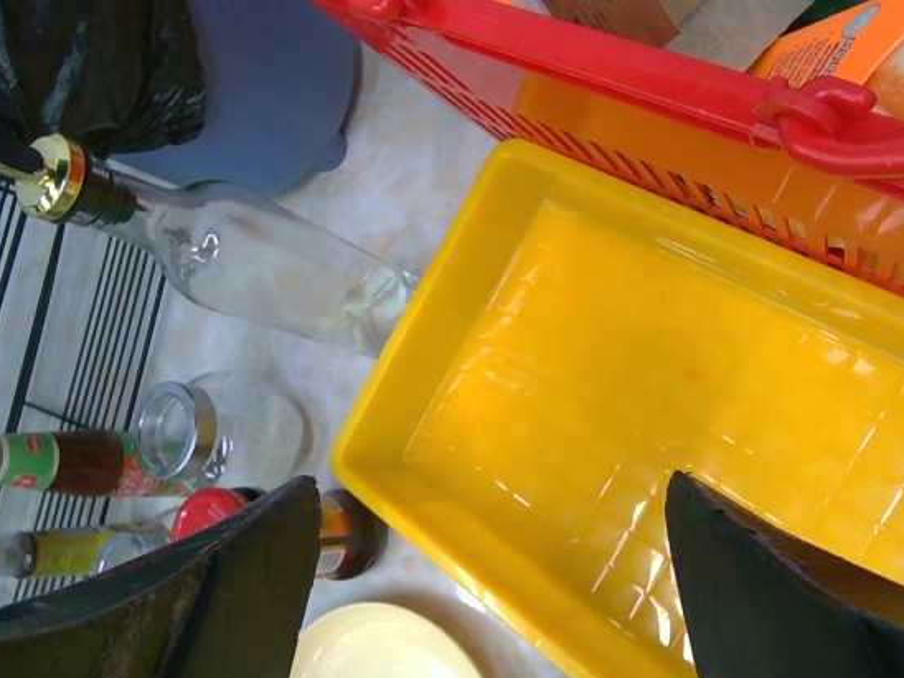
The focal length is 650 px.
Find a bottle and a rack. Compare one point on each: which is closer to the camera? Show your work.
Bottle: pixel (235, 251), depth ~ 32.2 cm
Rack: pixel (70, 325), depth ~ 67.8 cm
Depths: 32.2 < 67.8
Answer: bottle
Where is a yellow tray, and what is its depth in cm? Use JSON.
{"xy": [597, 342], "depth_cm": 42.2}
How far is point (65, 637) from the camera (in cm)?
6.2
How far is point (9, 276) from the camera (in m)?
0.749
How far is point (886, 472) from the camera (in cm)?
34.1
